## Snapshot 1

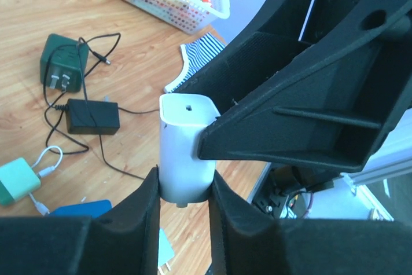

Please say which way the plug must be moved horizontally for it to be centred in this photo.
right
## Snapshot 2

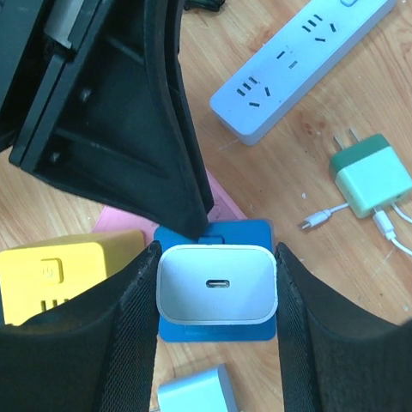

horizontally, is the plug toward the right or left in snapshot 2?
right
